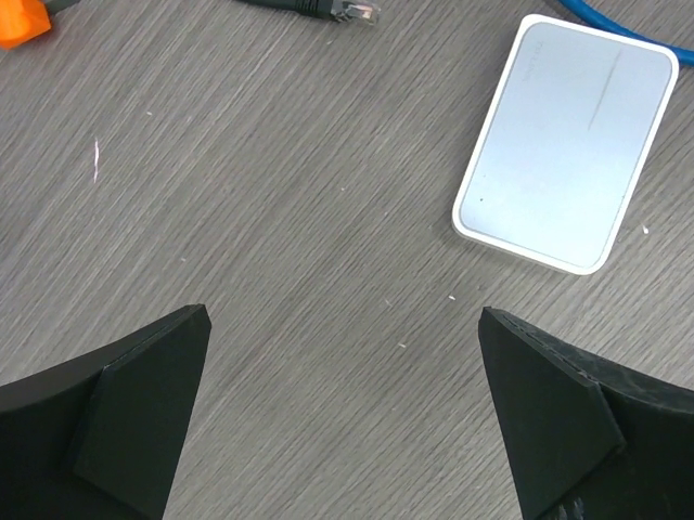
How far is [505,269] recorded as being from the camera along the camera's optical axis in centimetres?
22.8

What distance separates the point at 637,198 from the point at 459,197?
0.086m

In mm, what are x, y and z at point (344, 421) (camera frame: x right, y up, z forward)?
(-1, -84, 242)

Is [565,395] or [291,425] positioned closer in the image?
[565,395]

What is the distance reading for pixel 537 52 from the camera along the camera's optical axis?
8.09 inches

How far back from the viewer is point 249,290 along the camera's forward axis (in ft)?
0.827

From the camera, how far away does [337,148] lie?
0.802ft

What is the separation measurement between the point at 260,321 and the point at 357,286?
0.182ft

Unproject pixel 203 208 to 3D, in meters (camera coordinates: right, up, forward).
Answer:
(-0.079, 0.028, 0.258)

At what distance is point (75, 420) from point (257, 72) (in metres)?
0.216

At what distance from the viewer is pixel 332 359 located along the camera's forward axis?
0.243m

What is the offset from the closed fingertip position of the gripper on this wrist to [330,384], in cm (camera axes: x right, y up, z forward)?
(-0.7, -4.6, 9.4)

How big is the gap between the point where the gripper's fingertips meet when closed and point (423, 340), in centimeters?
9.7

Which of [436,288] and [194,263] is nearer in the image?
[436,288]

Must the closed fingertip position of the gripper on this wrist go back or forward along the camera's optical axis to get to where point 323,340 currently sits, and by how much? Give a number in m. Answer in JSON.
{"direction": "forward", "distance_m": 0.095}

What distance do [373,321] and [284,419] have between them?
71 mm

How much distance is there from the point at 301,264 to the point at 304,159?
5.5 cm

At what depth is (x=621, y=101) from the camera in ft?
0.652

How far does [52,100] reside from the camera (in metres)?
0.276

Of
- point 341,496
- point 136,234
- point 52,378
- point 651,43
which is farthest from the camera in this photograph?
point 136,234

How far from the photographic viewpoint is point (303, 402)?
0.807ft

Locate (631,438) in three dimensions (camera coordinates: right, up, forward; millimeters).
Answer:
(43, -27, 70)

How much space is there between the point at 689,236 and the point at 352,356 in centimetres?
16.9

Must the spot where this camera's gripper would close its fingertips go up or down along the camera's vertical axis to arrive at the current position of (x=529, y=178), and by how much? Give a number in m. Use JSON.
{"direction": "up", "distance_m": 0.055}

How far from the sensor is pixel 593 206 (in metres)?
0.200

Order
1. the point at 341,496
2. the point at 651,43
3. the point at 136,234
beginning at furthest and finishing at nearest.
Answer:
the point at 136,234
the point at 341,496
the point at 651,43

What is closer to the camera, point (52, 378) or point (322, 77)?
point (52, 378)
